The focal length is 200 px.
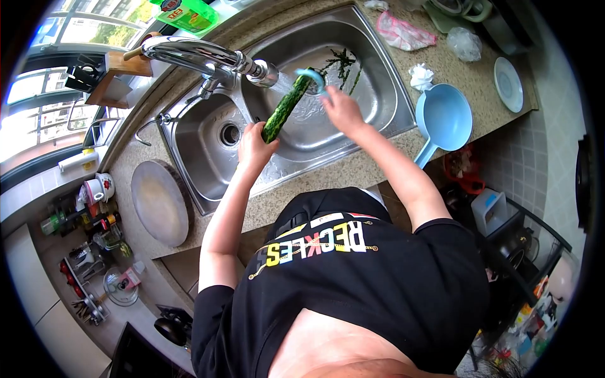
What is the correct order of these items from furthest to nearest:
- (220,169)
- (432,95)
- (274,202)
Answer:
(220,169)
(274,202)
(432,95)

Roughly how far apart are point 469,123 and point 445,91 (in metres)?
0.108

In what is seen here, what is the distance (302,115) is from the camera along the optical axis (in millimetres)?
687

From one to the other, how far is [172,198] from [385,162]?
67.5 centimetres

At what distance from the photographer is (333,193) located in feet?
1.383

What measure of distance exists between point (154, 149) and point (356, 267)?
0.787 m

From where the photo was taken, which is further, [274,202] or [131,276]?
[131,276]

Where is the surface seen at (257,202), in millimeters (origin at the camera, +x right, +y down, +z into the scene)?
(-116, 54, 586)

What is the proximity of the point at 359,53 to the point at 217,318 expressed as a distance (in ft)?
2.679

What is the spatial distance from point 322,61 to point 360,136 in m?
0.423

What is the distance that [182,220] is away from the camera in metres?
0.619

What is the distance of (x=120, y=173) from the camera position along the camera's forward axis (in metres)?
0.694

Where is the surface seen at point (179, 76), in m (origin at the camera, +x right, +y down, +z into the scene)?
(-0.381, -0.357, 0.482)

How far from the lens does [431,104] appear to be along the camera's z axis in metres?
0.350

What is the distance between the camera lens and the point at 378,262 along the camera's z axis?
17.7 centimetres

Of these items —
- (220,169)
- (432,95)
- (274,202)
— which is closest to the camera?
(432,95)

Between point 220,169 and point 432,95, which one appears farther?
point 220,169

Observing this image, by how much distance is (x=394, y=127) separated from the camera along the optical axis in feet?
1.583

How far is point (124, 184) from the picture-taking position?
70.6cm

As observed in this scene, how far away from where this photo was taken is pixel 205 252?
1.112 ft

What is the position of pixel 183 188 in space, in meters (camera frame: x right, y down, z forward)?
(-0.393, 0.014, 0.602)

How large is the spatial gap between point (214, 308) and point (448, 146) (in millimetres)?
578
